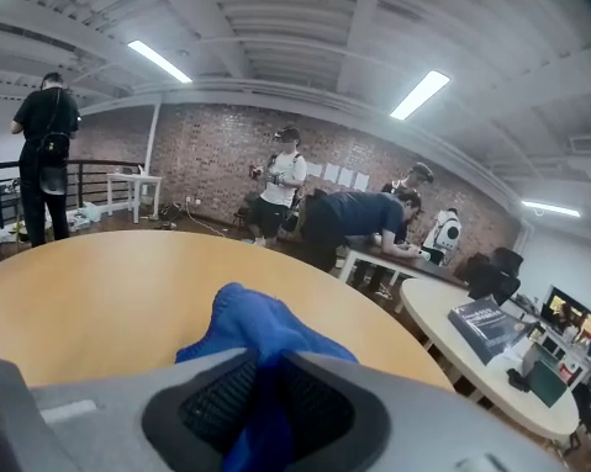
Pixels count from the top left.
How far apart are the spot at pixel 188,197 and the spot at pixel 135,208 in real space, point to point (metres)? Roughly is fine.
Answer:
roughly 1.2 metres
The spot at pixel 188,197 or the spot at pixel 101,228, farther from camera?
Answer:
the spot at pixel 188,197
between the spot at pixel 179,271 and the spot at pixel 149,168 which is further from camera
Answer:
the spot at pixel 149,168
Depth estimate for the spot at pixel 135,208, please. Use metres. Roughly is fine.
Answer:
roughly 2.2 metres
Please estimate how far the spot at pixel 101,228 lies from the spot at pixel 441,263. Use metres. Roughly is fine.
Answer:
roughly 4.8 metres
